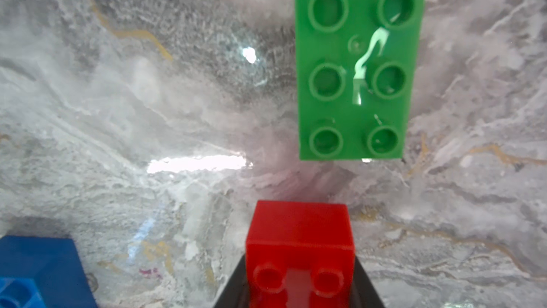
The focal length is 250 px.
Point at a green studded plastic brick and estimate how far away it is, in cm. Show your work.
Pixel: (358, 11)
Edges: (297, 66), (414, 63)
Size in the image = √((414 - 297)² + (66 - 63)²) = 117 px
Real size ≈ 3.0 cm
Depth = focal length · real size / size in the image = 250 · 3.0 / 117 = 6.4 cm
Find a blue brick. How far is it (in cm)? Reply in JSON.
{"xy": [24, 285], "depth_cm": 10.1}
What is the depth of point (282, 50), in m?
0.08
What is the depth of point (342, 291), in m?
0.07
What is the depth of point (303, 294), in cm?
7.6
